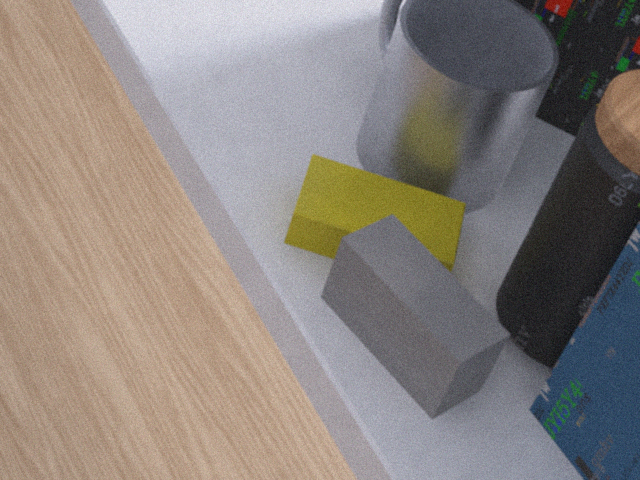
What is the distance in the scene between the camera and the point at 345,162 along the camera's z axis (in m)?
0.719

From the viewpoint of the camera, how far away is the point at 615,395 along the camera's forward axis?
58.1 cm

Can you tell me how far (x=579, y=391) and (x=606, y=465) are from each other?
0.034 meters

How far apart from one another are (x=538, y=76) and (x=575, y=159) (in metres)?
0.118

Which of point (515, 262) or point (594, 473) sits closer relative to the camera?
point (594, 473)

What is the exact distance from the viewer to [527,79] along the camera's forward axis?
2.328 ft

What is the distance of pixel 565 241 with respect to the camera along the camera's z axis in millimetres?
602

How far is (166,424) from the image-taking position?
62.20 inches

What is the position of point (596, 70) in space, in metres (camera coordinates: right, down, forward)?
(0.150, -0.092, 0.744)

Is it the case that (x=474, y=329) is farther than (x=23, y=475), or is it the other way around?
(x=23, y=475)

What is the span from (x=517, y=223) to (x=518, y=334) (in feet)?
0.291

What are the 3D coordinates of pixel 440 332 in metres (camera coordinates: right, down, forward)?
(0.052, 0.040, 0.596)

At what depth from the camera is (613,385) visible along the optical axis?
0.580 metres

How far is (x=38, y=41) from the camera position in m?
1.970

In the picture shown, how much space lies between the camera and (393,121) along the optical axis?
2.244ft

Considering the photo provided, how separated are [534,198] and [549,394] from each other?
5.84 inches

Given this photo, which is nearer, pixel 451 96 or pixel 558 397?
pixel 558 397
